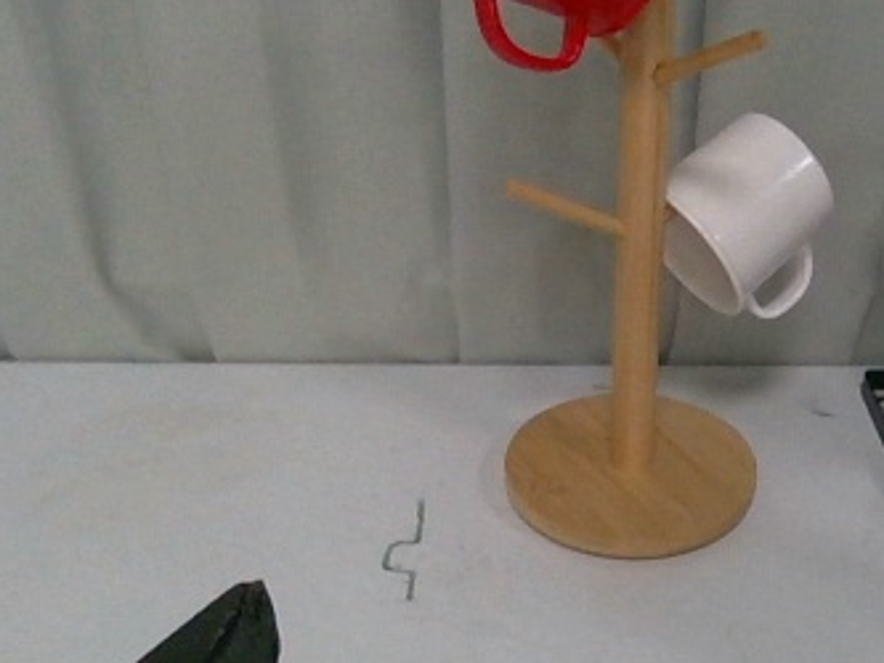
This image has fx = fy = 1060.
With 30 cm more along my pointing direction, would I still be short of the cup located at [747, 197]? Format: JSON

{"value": true}

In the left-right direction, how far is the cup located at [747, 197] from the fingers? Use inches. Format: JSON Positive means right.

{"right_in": 2.3}

